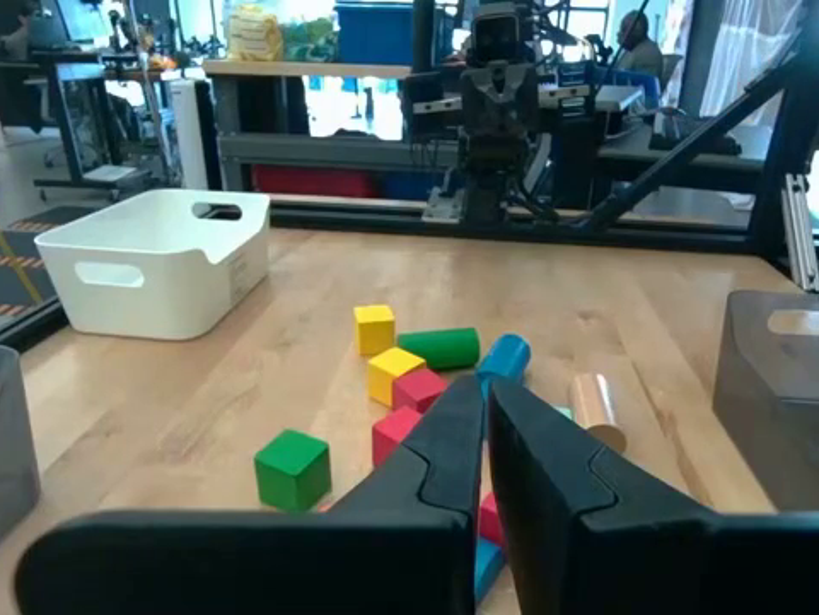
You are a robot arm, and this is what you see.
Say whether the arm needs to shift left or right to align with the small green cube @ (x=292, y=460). left
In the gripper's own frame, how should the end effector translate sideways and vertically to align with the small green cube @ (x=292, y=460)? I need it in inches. left 3.3 and down 4.6
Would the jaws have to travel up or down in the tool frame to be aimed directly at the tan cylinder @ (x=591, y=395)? down
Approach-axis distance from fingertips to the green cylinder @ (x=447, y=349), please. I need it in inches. 11.5
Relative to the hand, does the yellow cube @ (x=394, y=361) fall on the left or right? left
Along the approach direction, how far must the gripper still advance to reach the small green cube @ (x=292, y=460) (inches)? 6.0
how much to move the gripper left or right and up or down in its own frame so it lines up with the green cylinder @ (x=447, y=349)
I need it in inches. right 0.1 and down 4.5
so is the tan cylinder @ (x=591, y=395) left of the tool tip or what No.
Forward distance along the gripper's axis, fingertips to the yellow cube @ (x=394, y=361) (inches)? 10.1
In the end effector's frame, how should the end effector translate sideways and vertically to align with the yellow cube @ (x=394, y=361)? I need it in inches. left 1.4 and down 4.3
